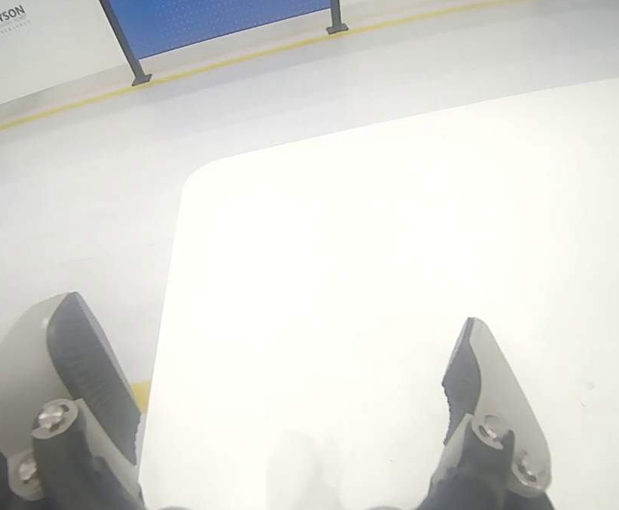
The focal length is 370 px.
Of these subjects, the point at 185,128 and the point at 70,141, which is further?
the point at 70,141

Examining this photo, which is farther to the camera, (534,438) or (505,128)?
(505,128)

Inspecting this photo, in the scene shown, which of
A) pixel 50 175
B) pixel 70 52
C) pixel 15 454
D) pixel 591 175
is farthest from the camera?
pixel 70 52

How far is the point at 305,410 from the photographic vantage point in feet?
0.83

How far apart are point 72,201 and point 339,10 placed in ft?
7.27

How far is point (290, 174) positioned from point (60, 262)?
1643 millimetres

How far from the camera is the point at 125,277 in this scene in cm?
148.9

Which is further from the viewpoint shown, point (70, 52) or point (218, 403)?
point (70, 52)

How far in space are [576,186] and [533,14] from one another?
2863 millimetres

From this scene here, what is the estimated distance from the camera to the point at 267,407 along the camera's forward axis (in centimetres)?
25.8

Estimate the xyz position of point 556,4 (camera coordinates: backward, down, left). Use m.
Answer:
(-2.558, -1.641, -1.620)

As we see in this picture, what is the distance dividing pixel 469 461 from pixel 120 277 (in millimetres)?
1648

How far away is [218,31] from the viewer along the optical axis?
277.2 centimetres

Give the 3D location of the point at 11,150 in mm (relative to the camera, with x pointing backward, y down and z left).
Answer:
(-2574, -784, 2180)

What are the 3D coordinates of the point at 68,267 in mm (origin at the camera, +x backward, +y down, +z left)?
(-1599, 48, 1108)

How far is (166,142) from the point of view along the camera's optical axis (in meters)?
2.19

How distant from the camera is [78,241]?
5.619 feet

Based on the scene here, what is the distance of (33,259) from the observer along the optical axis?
168.3 cm

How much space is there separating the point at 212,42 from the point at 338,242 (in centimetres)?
299.9

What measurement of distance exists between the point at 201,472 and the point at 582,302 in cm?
30.5

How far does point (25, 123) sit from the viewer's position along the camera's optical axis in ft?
9.35

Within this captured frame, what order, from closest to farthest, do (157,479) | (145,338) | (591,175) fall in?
(157,479) → (591,175) → (145,338)

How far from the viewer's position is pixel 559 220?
0.33 m
